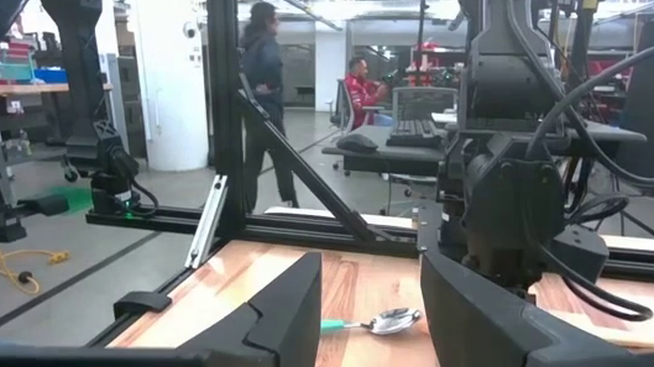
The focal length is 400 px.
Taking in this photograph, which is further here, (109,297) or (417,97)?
(417,97)

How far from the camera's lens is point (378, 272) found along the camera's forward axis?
55.4 centimetres

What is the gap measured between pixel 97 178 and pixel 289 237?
1.166ft

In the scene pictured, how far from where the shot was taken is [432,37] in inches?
173.50

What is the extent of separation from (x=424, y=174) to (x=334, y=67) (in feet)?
12.284

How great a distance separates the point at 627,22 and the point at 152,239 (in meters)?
4.833

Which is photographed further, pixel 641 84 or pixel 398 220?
pixel 641 84

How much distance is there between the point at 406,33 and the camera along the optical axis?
14.490 feet

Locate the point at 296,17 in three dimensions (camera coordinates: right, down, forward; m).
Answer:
(-0.348, -1.874, 4.604)

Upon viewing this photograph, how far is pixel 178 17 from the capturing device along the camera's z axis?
3.937 m

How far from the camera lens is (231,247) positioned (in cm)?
63.3

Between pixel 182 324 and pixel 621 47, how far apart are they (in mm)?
5064

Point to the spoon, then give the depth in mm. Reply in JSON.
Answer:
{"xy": [385, 323], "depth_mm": 427}

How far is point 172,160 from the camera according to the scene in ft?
14.165

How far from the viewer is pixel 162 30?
393.7cm

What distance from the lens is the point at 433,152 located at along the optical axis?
3.574 feet

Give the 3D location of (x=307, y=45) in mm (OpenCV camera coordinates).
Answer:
(-224, -1576, 4629)

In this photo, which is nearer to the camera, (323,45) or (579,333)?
(579,333)
